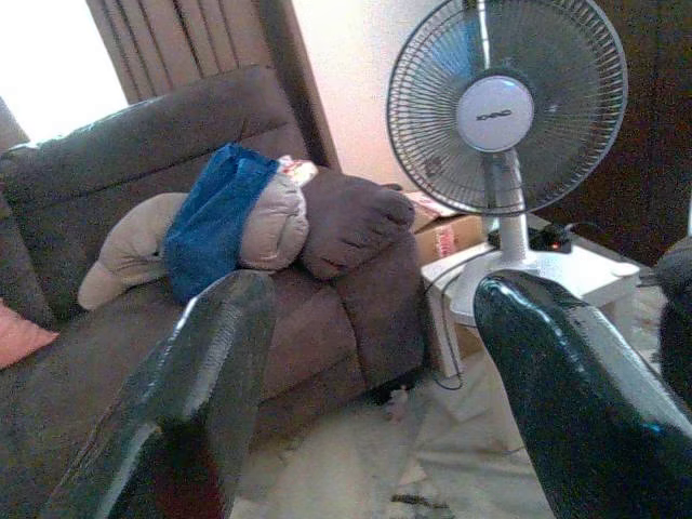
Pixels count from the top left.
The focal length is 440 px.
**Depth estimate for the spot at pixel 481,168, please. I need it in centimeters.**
71.3

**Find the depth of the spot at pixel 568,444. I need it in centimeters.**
6.7

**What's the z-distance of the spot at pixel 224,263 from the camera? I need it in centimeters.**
99.6

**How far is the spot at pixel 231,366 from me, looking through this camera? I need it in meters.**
0.069

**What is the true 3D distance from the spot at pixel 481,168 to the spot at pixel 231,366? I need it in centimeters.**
70.9

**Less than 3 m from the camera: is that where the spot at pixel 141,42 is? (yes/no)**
Yes.

